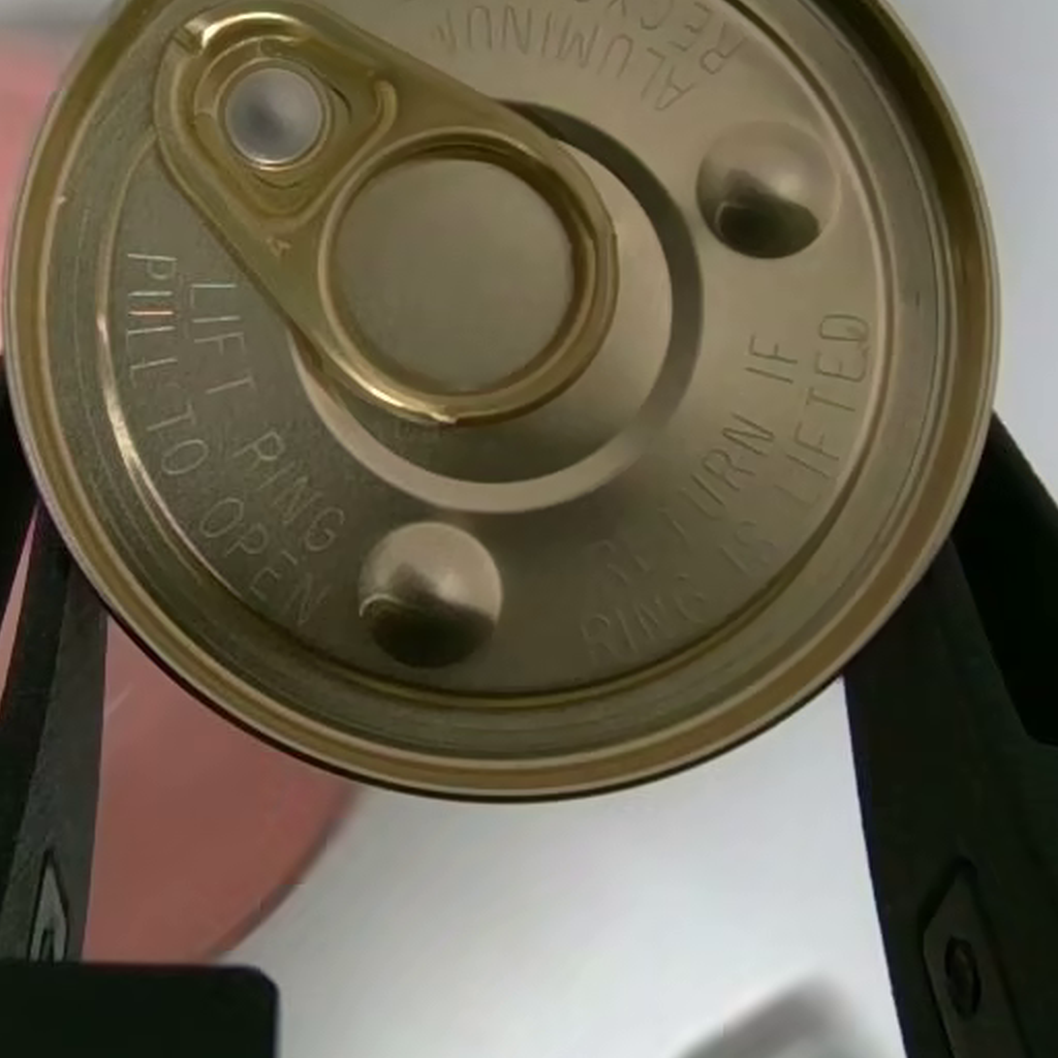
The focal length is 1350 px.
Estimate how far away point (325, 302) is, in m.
0.093
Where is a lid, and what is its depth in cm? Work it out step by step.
Pixel: (505, 282)
Endpoints: (93, 38), (909, 583)
Span in pixels = √((909 - 93)² + (583 - 38)²) = 981 px
Real span ≈ 6.9 cm
Distance from the camera = focal length · real span / span in pixels = 1350 · 6.9 / 981 = 9.5 cm
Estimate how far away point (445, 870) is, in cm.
26.0
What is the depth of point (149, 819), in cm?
23.0
